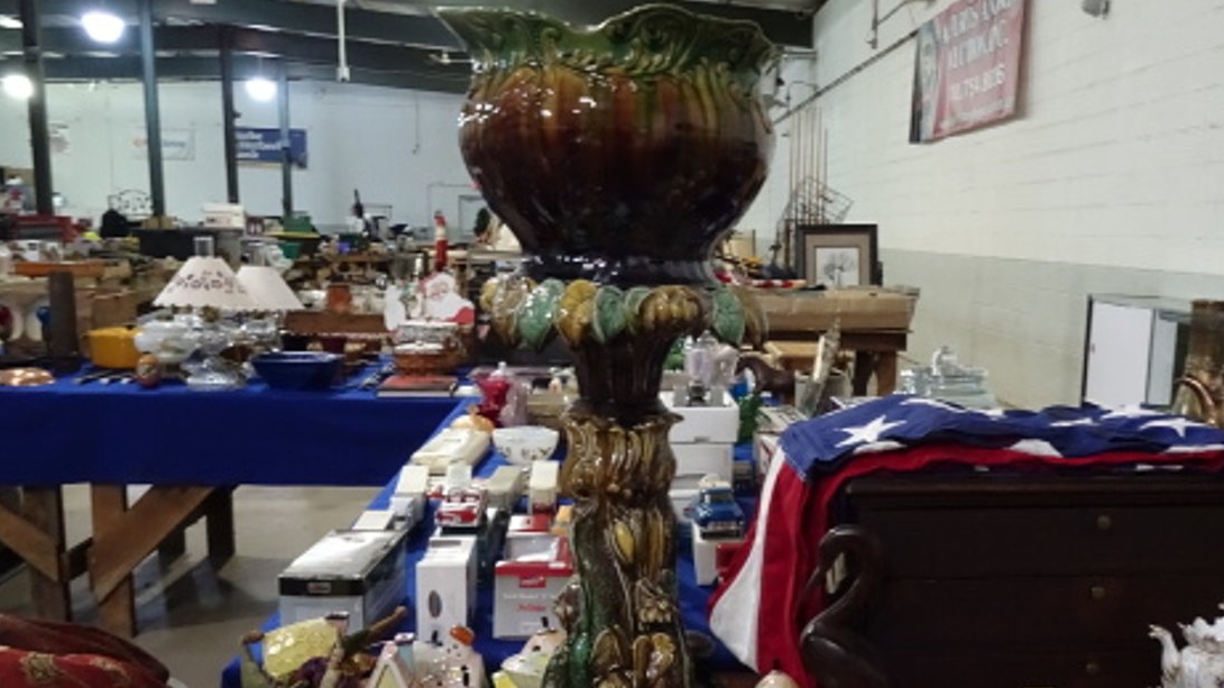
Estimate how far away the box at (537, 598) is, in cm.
172.5
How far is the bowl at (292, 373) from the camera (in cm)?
411.8
